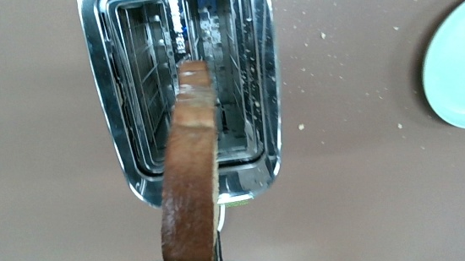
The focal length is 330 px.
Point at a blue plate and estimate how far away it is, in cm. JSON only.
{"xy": [455, 62], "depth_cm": 45.3}
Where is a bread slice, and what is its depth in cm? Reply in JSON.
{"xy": [190, 176], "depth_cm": 11.4}
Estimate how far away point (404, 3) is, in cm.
43.0
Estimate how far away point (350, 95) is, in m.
0.47
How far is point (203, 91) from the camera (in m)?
0.15
